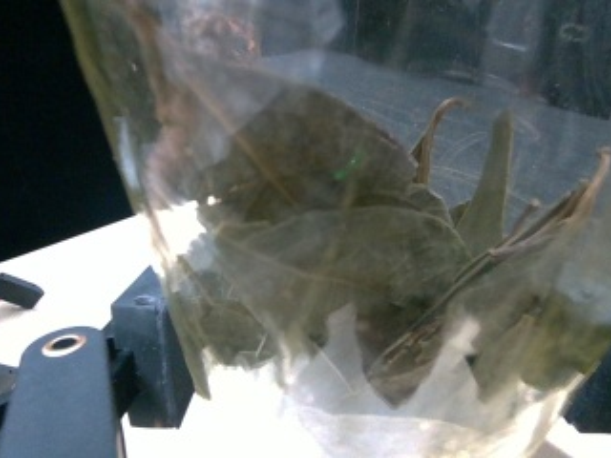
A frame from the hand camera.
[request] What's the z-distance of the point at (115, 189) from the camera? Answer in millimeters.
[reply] 1261 millimeters from the camera.
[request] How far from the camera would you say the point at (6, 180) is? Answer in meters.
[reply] Around 1.057 meters.
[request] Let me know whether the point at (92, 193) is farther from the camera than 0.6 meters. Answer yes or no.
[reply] yes
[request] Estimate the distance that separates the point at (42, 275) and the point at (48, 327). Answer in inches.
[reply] Straight line: 3.2 inches.
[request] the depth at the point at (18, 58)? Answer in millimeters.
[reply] It's 973 millimeters away.
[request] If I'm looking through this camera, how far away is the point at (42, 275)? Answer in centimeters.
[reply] That's 44.5 centimeters.
